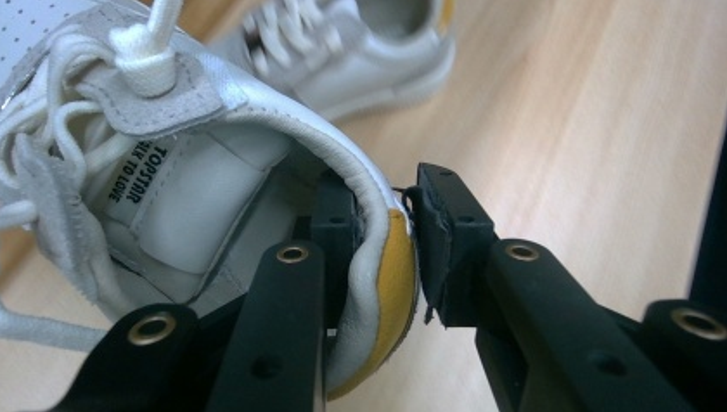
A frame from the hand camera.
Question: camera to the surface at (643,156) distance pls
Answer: about 21.3 centimetres

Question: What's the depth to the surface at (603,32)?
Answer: about 24.1 centimetres

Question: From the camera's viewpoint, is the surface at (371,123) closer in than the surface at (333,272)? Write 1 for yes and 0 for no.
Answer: 0

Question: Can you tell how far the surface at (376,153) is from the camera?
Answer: about 21.3 centimetres

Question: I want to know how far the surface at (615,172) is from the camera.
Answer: about 21.0 centimetres

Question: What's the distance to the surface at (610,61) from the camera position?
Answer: about 23.3 centimetres

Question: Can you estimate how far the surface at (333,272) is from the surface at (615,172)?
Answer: about 19.5 centimetres

